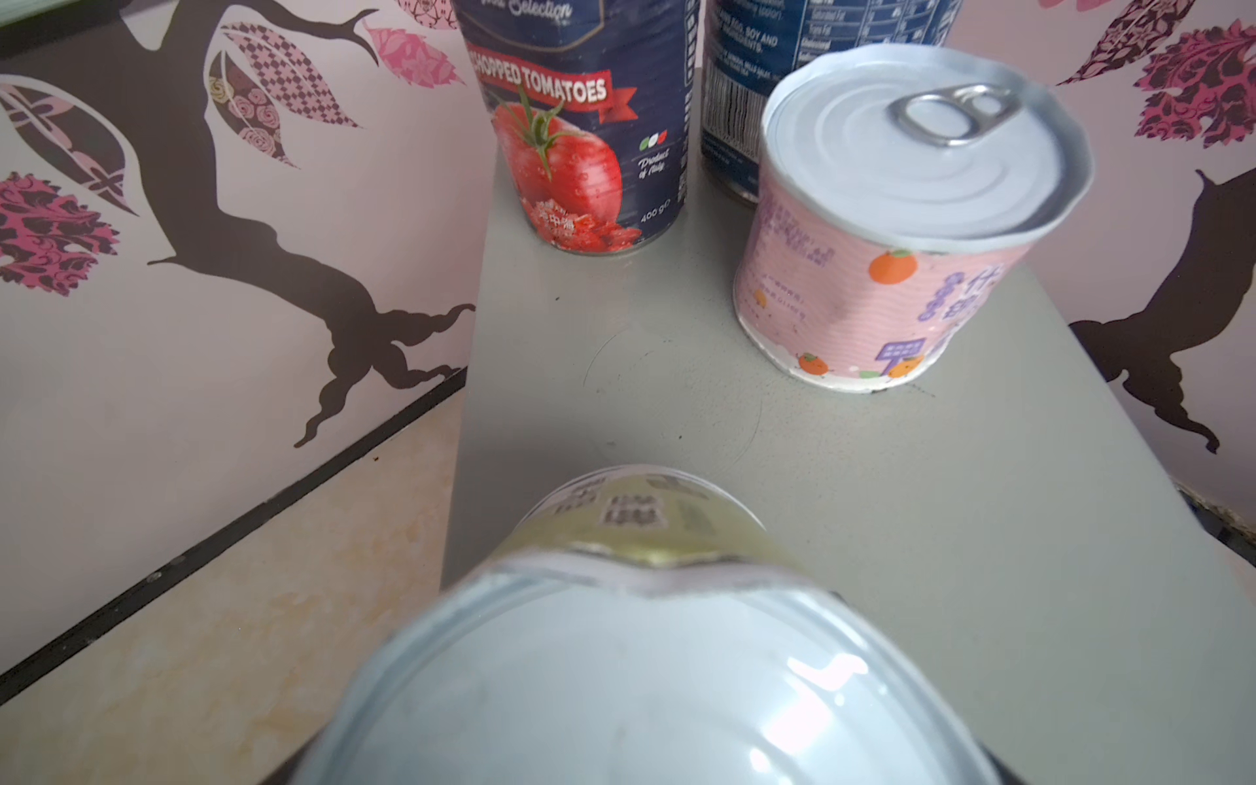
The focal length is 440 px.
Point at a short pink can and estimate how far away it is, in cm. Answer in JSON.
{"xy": [903, 224], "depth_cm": 9.7}
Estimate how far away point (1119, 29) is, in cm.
35.7
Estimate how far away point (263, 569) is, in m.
0.468
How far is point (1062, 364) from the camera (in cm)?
14.4
